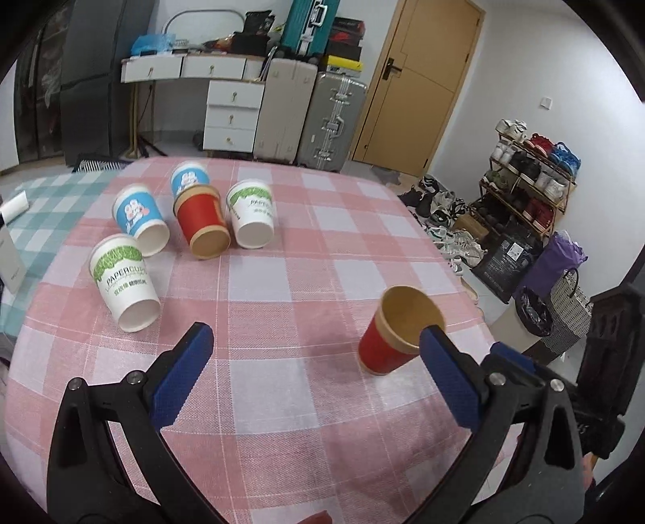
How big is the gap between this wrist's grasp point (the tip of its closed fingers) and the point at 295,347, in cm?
15.7

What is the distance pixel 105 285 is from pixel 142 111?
8.238 feet

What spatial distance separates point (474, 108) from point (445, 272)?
296.0 cm

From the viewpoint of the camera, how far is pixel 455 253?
1487mm

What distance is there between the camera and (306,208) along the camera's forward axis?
50.6 cm

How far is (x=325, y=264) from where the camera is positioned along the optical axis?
392 millimetres

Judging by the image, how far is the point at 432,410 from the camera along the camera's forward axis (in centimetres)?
23.7

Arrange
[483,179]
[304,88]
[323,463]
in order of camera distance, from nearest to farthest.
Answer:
[323,463]
[304,88]
[483,179]

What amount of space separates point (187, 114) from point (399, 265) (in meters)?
2.409

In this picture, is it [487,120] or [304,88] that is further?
[487,120]

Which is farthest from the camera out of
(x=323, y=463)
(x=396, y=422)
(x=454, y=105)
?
(x=454, y=105)

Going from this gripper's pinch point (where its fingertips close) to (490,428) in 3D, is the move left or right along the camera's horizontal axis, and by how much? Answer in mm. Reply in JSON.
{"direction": "right", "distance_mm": 48}

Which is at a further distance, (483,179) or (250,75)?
(483,179)

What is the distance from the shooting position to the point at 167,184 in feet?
1.485

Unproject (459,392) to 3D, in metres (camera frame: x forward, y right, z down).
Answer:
(0.068, 0.051, 0.049)

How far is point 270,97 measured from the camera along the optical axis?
60.30 inches

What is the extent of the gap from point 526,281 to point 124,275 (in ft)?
6.740

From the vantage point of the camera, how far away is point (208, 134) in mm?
1603

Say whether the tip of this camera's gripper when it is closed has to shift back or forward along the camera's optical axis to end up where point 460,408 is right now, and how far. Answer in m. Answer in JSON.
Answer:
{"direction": "back", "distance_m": 0.064}

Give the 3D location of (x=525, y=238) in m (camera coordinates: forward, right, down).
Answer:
(1.351, 1.555, -0.135)

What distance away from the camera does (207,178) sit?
38.4cm

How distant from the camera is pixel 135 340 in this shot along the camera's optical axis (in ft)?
0.690

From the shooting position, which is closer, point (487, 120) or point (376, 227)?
point (376, 227)

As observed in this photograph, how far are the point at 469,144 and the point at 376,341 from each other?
3.082m

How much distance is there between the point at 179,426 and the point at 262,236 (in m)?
0.277

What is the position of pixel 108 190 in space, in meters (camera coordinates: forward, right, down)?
(0.386, -0.457, -0.146)

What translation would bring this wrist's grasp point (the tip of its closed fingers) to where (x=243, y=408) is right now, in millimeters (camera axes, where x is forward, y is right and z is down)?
(70, -70, 112)
